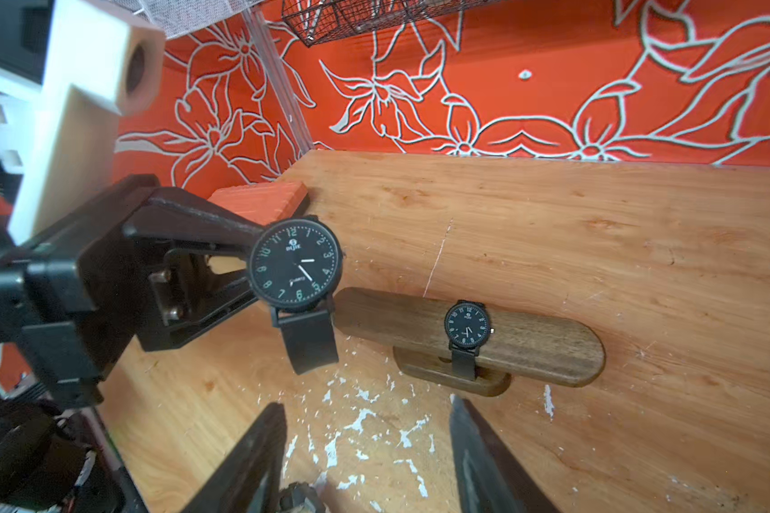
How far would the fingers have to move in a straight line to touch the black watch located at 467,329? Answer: 15.5 cm
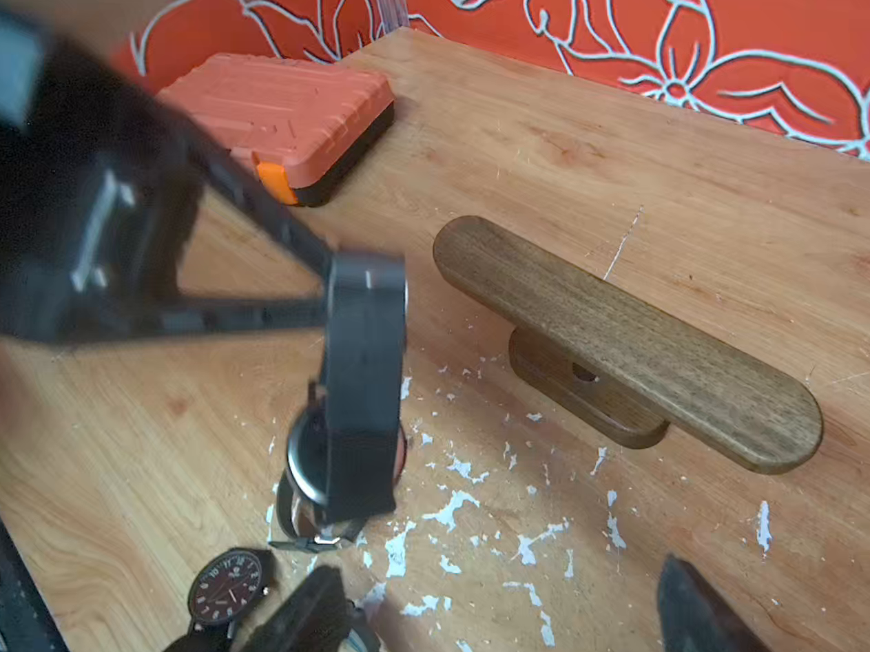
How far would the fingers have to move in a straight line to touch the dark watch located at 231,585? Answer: 25.1 cm
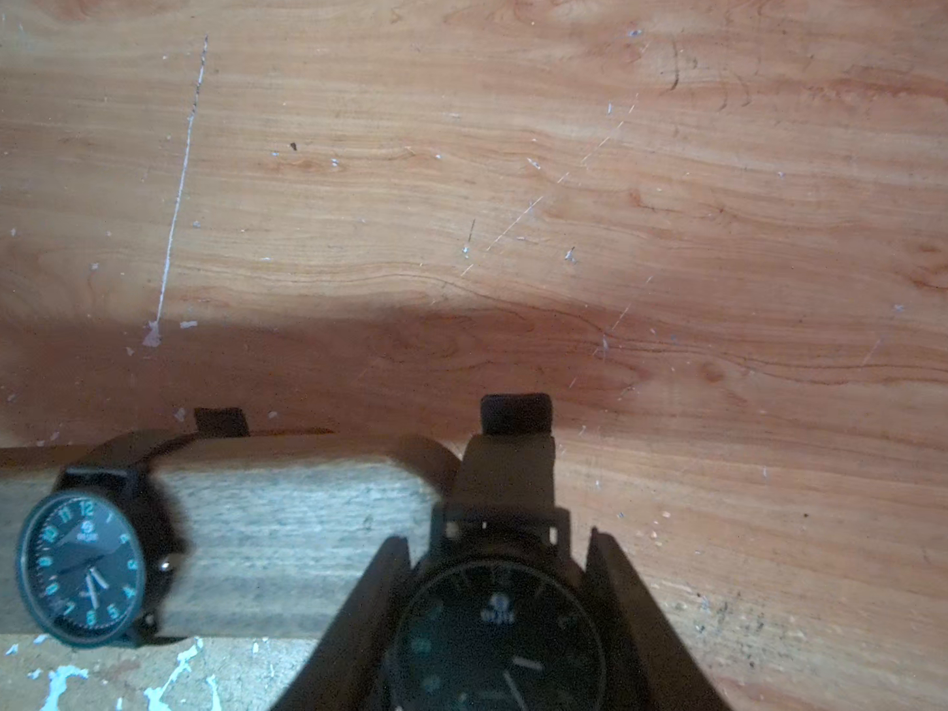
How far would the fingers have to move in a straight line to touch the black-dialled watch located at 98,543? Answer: 11.6 cm
